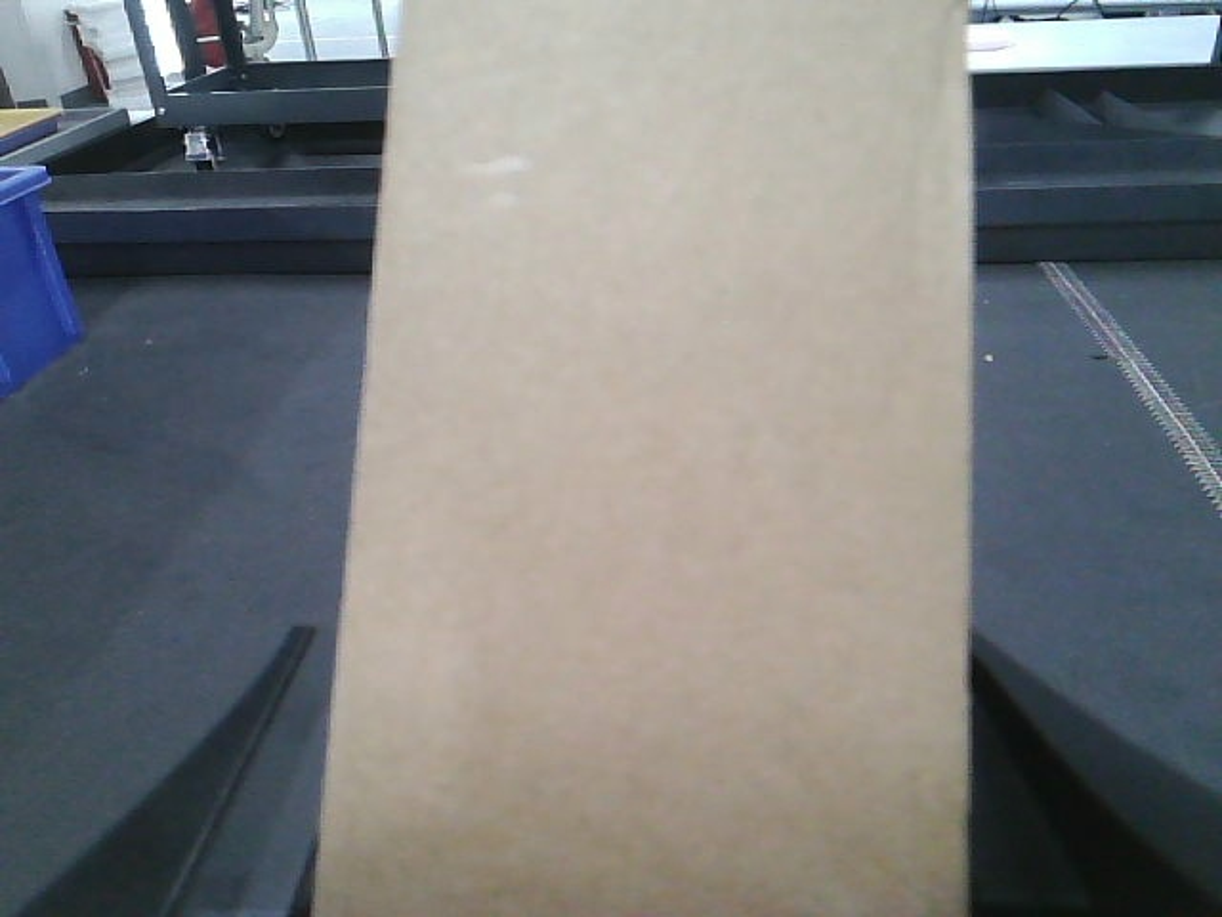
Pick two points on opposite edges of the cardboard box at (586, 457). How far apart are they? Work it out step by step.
Real span ≈ 5.2 cm
Edges: (357, 456), (968, 460)
Span in pixels = √((968 − 357)² + (460 − 456)²) = 611 px
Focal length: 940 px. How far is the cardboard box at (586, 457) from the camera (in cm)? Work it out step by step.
Distance from the camera = focal length × real span ÷ span in pixels = 940 × 5.2 ÷ 611 = 8.0 cm
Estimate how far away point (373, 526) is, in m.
0.081
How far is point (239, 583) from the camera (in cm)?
62.1
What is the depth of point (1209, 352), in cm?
77.6
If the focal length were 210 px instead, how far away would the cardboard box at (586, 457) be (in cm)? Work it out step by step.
Distance from the camera = focal length × real span ÷ span in pixels = 210 × 5.2 ÷ 611 = 1.8 cm
